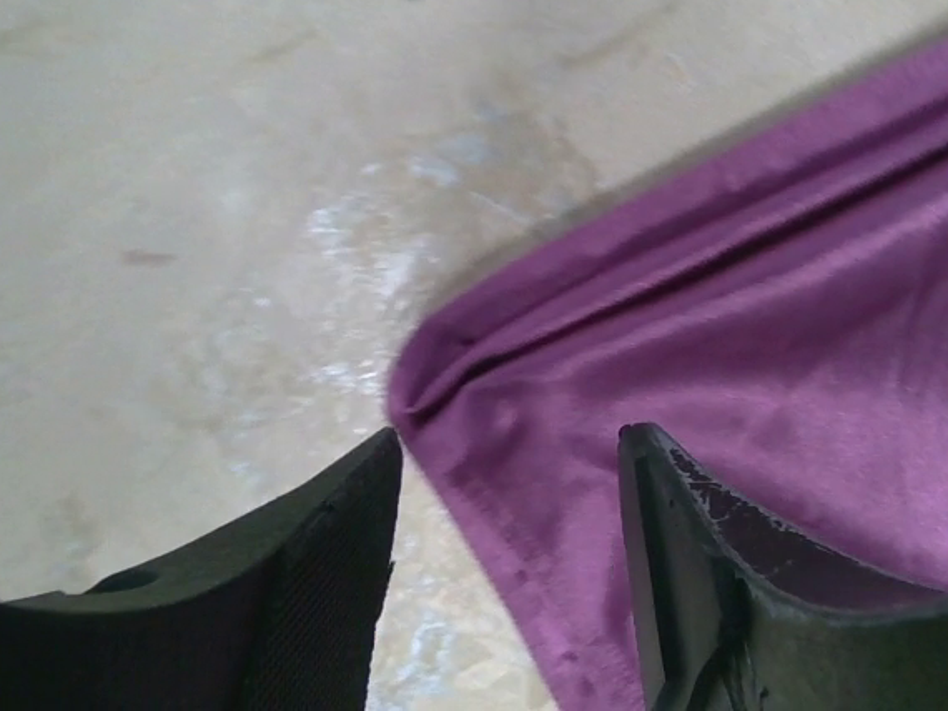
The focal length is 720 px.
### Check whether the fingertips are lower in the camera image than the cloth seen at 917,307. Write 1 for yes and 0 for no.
1

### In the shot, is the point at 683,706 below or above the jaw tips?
below

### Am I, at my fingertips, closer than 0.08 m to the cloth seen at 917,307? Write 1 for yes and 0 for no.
0

